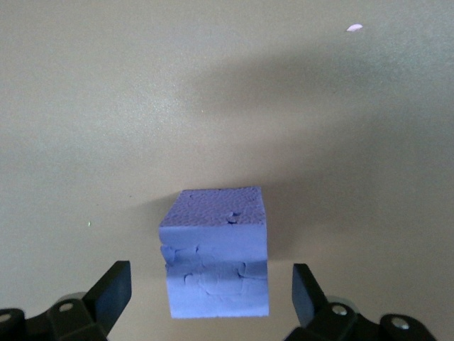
The blue block located at [213, 229] — depth in meters? Leave out the unit.

0.150

How much should the hand move in the plane normal to the approach direction to point right at the blue block located at [213, 229] in meters? Leave out the unit. Use signs: + is left and up.

-0.002, 0.033

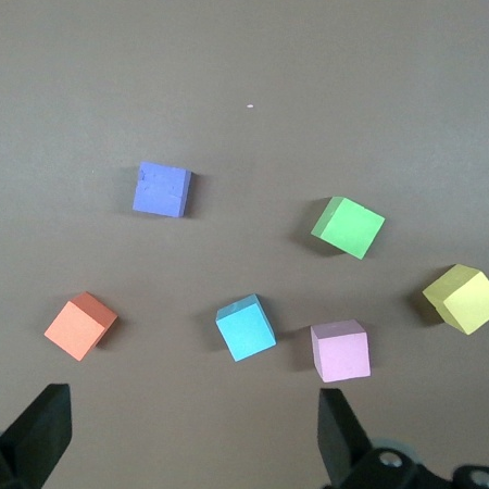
The pink block located at [340, 342] — depth in meters? Leave out the unit.

0.545

How much should the hand move in the plane normal to the approach direction to point right at the green block located at [347, 226] in meters? Leave out the unit. Positive means left and up.

-0.167, 0.060

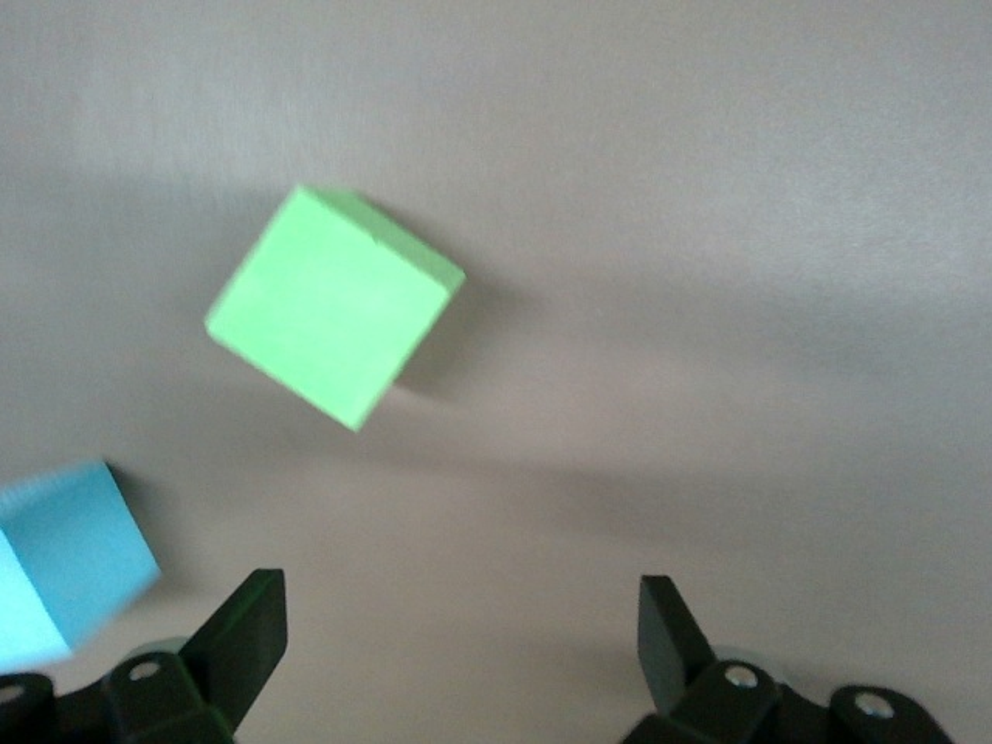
The matte light blue foam cube located at [78, 561] — depth in meters? Leave out the unit.

0.251

How much should the hand move in the plane normal to the approach direction to point right at the green block located at [335, 295] in meters? Leave out the unit. Positive means left and up.

0.044, 0.086

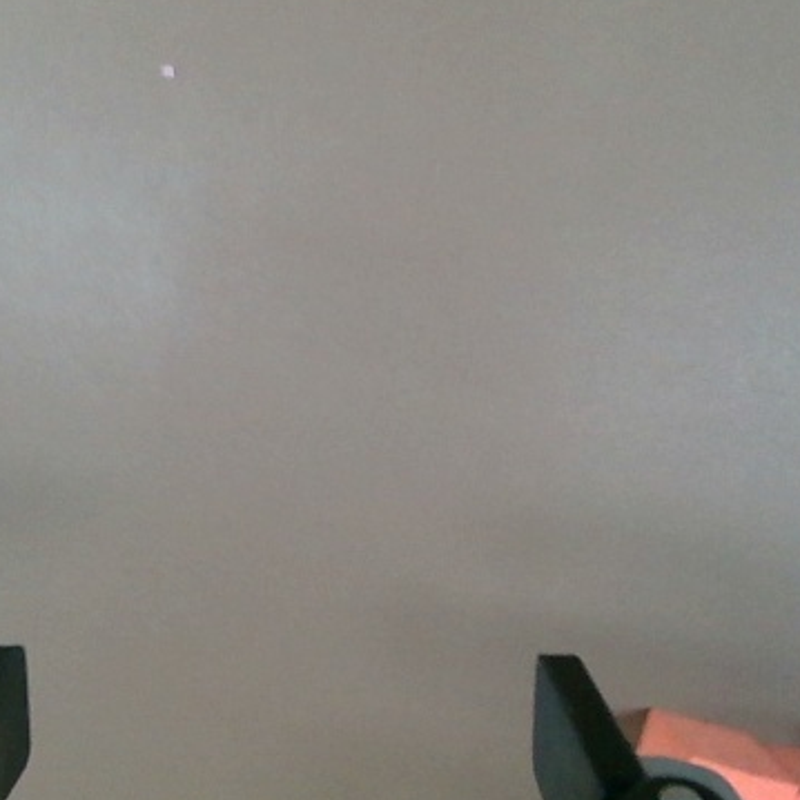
The orange block located at [718, 747] — depth in meters? Leave out the unit.

0.478

How much should the hand move in the plane normal to the approach direction to point right at the orange block located at [718, 747] in meters? Leave out the unit. Positive means left and up.

-0.223, -0.174

